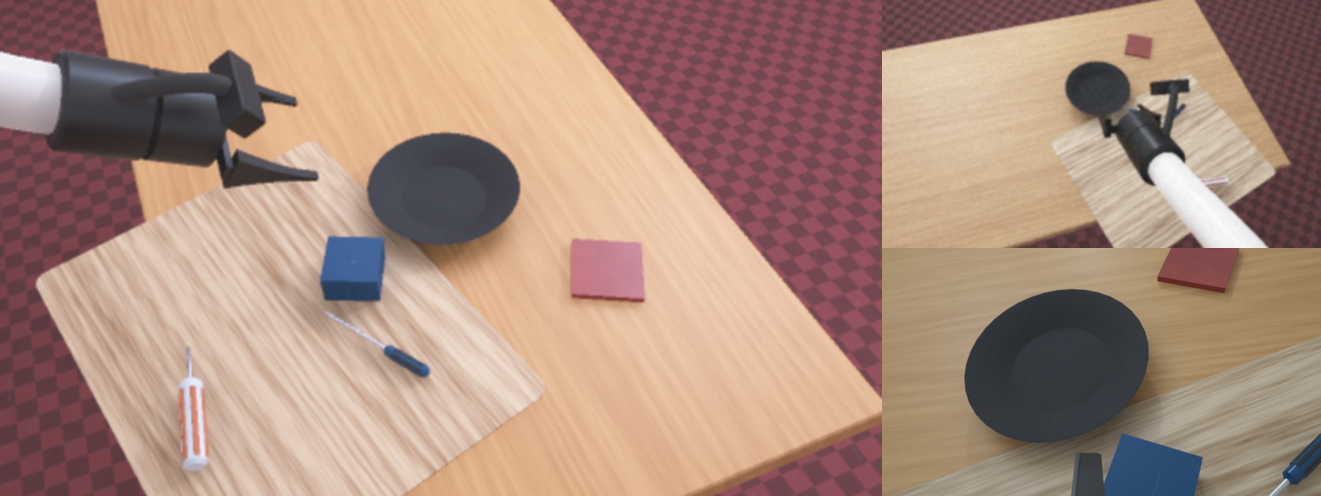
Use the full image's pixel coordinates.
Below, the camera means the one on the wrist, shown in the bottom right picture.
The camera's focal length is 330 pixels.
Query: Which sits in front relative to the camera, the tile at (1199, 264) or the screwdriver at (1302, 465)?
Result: screwdriver
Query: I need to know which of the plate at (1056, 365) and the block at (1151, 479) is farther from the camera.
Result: plate
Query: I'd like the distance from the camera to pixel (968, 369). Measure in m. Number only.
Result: 0.271
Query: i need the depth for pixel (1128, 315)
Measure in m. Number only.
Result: 0.281
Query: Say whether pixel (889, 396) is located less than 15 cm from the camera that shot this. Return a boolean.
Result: false
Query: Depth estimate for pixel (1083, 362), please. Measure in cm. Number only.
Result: 28.0
